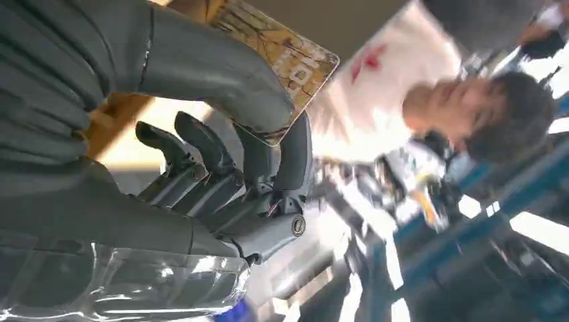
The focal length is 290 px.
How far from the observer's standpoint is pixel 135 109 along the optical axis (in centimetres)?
29.0

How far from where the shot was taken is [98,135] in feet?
0.97

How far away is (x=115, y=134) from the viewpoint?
0.29 meters
